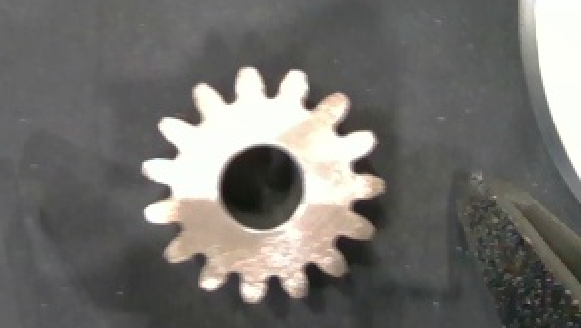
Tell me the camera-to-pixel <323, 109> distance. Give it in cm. 11.4 centimeters, roughly.
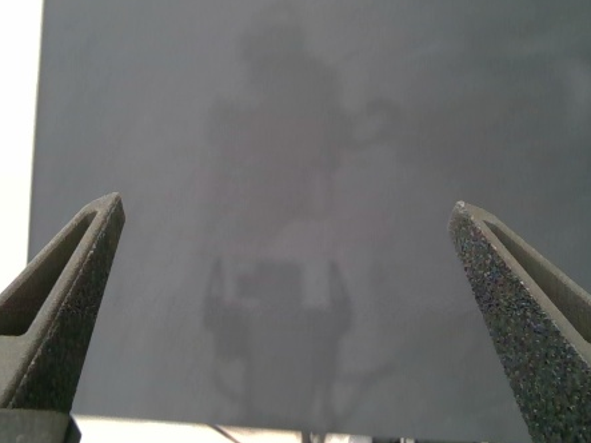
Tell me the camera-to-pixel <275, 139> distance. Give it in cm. 40.1 centimeters, roughly.
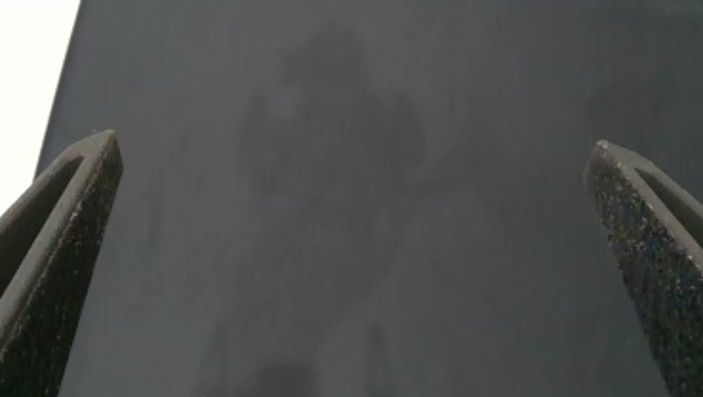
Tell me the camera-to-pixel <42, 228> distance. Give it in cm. 9.0 centimeters, roughly.
